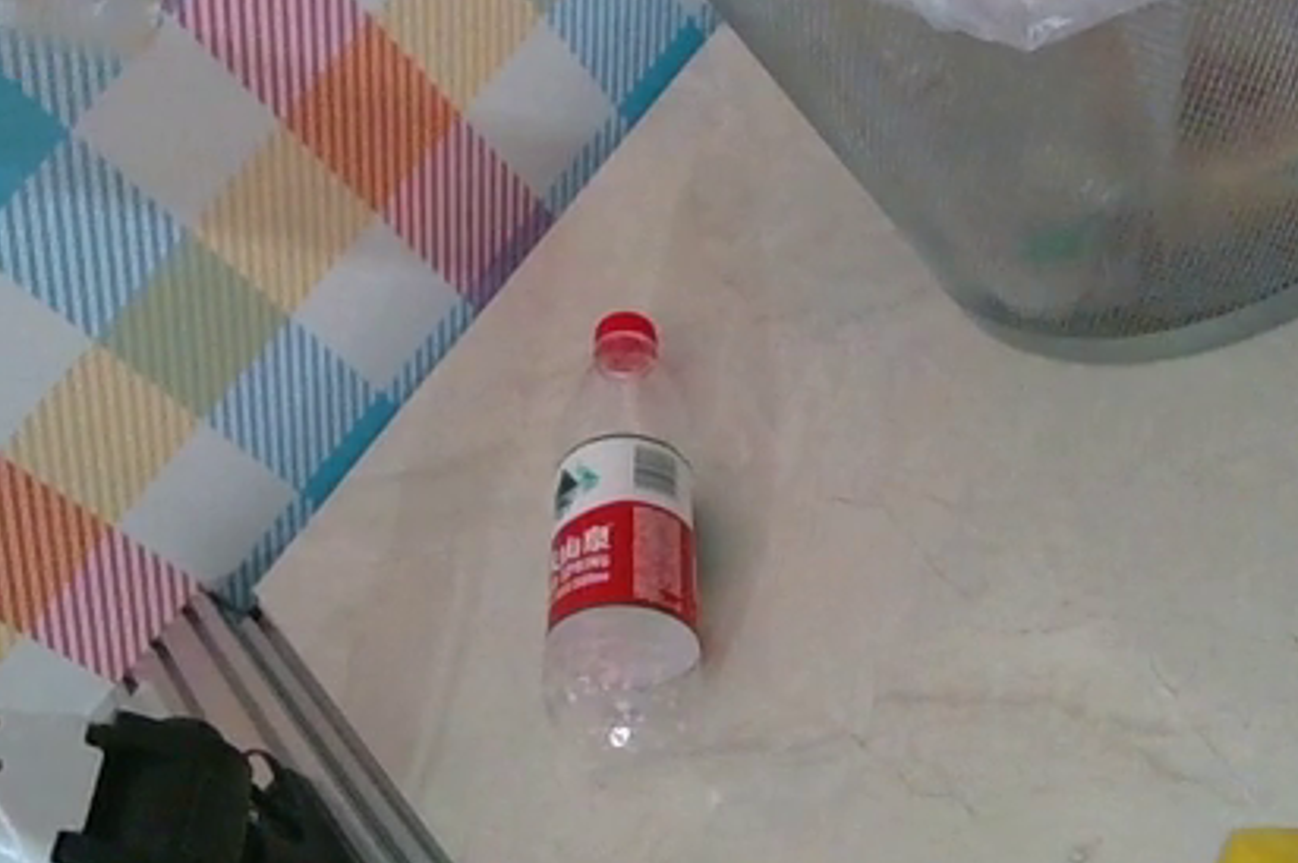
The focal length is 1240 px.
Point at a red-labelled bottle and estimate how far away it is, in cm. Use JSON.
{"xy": [622, 555], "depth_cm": 50.4}
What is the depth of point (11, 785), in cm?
44.9
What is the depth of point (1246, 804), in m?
0.365
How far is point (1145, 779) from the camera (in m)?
0.386
